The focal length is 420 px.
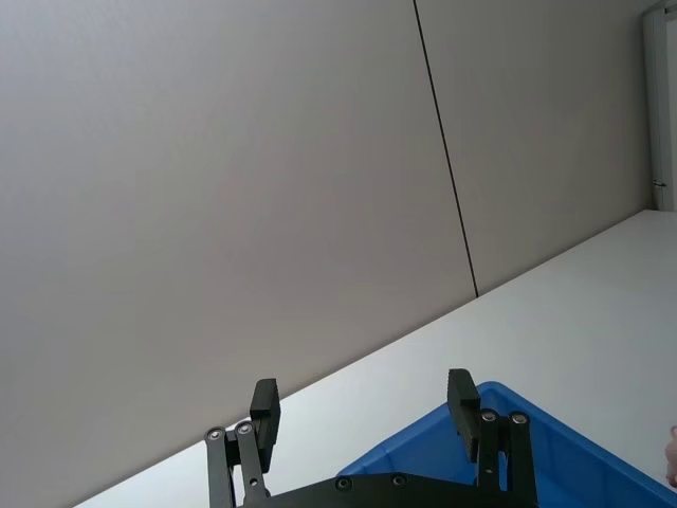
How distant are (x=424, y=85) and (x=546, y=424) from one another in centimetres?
45.1

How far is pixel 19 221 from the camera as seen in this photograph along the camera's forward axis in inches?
16.93

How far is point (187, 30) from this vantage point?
46.1 cm

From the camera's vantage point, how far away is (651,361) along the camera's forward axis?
1.475 feet

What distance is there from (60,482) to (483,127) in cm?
72.7

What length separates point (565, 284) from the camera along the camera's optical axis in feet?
2.099

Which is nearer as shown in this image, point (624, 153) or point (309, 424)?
point (309, 424)

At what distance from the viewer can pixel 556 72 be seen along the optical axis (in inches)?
25.82

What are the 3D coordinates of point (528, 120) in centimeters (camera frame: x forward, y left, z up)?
(65.6, -29.8, 20.2)

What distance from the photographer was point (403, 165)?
594 mm

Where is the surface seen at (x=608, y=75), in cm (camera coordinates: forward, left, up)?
(69.4, -45.1, 28.9)

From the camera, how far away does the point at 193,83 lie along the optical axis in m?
0.472

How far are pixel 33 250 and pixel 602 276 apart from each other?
0.751 metres

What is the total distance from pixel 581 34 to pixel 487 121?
0.220m

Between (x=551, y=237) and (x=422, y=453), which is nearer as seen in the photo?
(x=422, y=453)

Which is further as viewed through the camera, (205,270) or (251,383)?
(251,383)

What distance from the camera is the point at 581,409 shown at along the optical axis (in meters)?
0.419
